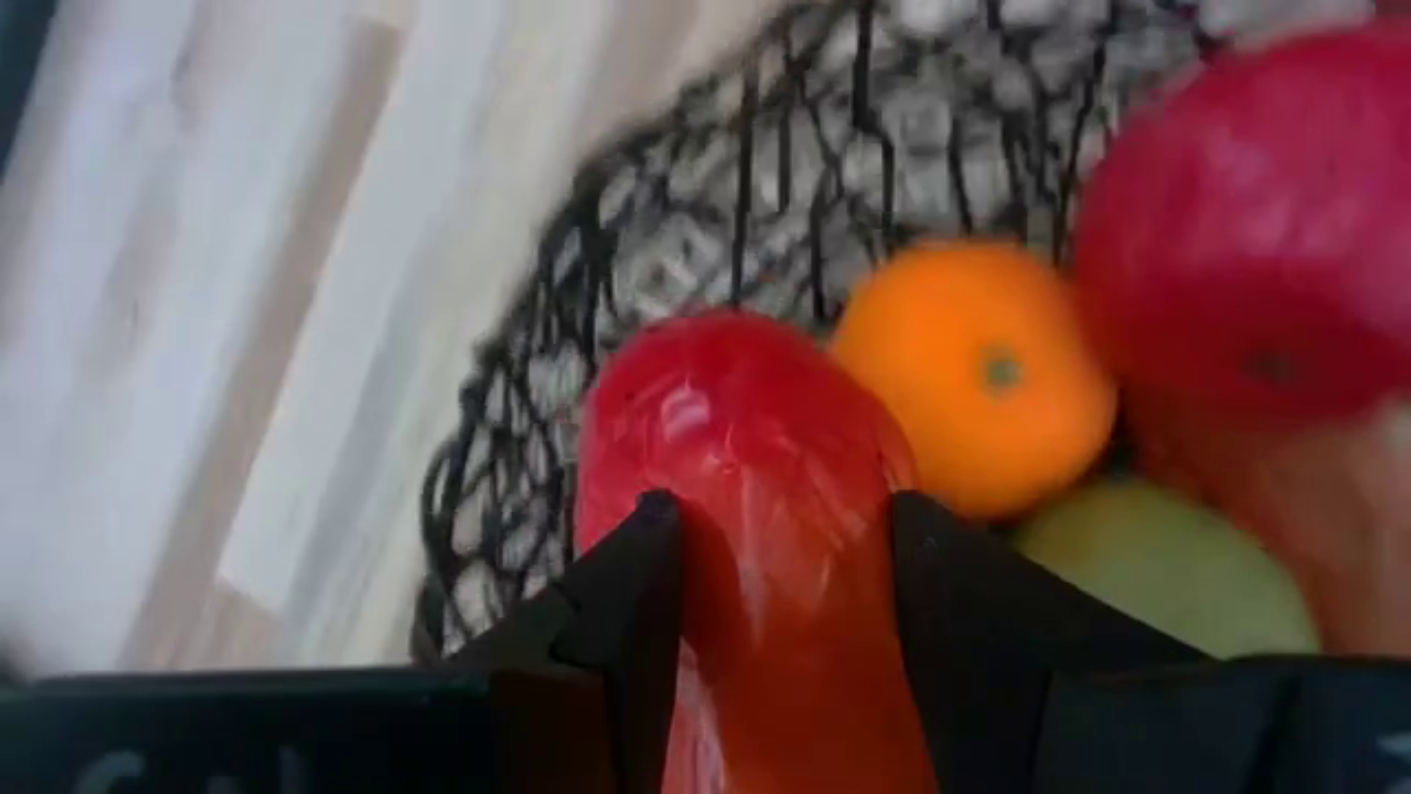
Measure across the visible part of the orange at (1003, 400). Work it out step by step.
True span ≈ 7.3 cm
Endpoints: (902, 252), (1064, 489)
Span in pixels = √((1064 − 902)² + (489 − 252)²) = 287 px
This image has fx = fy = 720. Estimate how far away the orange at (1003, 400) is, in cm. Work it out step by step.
Depth = focal length × true span / span in pixels = 720 × 7.3 / 287 = 18.3 cm
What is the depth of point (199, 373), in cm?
34.9
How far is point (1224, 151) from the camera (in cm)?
13.5
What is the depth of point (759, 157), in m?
0.269
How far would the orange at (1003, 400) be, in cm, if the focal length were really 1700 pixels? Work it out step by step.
Depth = focal length × true span / span in pixels = 1700 × 7.3 / 287 = 43.2 cm
